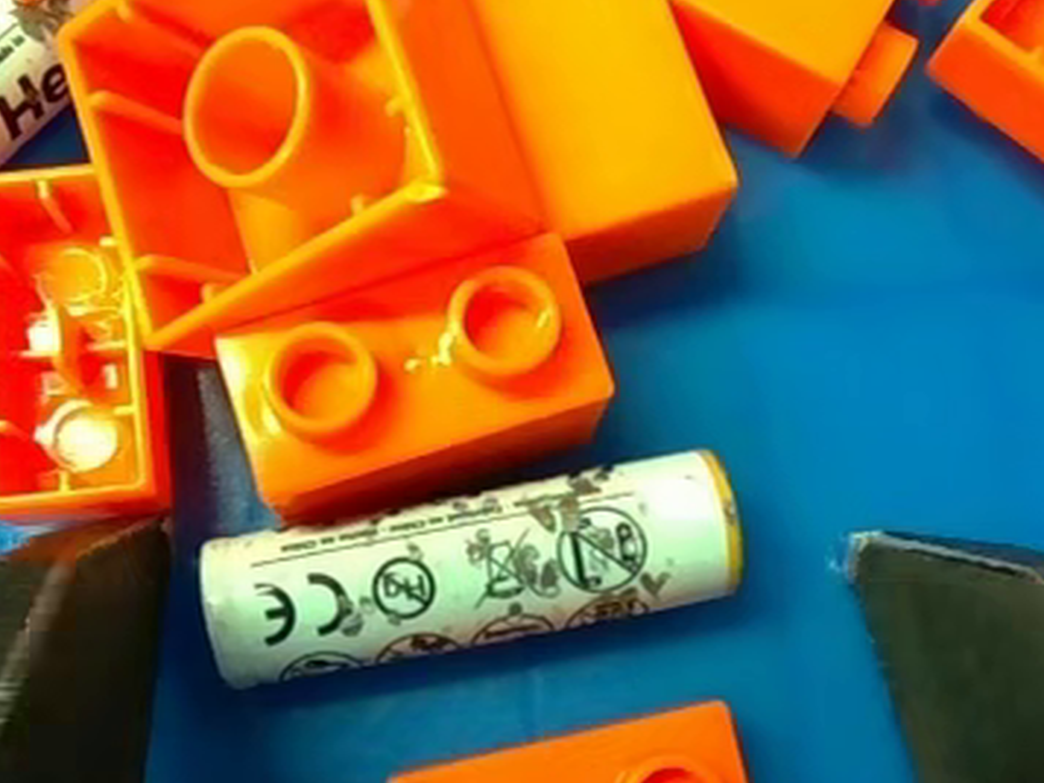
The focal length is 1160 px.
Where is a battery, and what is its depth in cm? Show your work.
Location: (469, 568)
Opposite edges: (206, 619), (735, 520)
Apparent size = √((735 − 206)² + (619 − 520)²) = 538 px
Physical size ≈ 4.5 cm
Distance = focal length × physical size ÷ apparent size = 1160 × 4.5 ÷ 538 = 9.7 cm
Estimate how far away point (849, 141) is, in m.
0.115
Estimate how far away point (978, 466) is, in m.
0.110
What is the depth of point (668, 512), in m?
0.097
